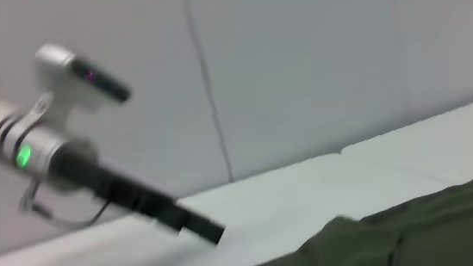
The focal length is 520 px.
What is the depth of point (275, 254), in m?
0.595
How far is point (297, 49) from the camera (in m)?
0.914
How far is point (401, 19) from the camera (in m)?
0.990
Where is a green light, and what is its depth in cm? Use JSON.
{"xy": [23, 157], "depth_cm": 49.2}
